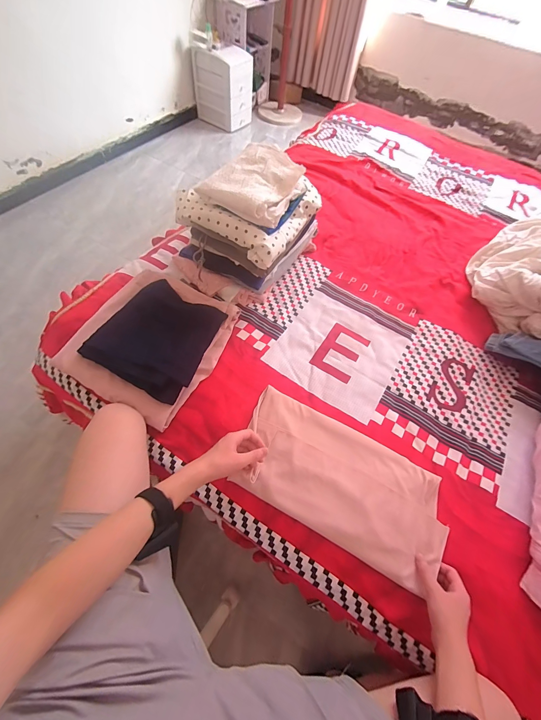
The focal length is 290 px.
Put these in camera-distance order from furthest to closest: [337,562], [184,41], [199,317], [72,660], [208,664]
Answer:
[184,41] → [199,317] → [337,562] → [208,664] → [72,660]

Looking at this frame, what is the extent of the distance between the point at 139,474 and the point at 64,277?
1.347m

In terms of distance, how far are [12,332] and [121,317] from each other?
1017 mm

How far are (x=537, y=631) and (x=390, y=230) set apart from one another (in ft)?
3.534

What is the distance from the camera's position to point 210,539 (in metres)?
0.915

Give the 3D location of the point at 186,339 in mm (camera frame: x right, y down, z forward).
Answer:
(-187, -47, 654)

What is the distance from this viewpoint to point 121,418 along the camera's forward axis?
22.22 inches

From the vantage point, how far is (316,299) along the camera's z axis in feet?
2.822

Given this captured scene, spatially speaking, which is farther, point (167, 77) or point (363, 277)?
point (167, 77)

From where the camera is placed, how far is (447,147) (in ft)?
4.513

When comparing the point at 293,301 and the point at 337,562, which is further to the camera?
the point at 293,301

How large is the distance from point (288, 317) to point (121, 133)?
1.990 m

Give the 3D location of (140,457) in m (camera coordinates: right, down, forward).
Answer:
(-0.241, 0.181, 0.546)

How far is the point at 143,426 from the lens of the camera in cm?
59.0

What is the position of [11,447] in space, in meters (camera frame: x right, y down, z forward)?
(-0.923, 0.311, 1.046)

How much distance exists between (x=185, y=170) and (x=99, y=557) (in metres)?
2.292

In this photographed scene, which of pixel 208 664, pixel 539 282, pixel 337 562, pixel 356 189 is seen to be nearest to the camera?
pixel 208 664

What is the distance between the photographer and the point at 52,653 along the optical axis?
1.137ft

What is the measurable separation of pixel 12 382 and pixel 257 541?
1.202 meters

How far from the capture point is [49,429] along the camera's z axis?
1.093 metres

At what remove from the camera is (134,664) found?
37.4 centimetres

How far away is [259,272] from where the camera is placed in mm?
759

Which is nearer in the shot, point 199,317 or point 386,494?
point 386,494
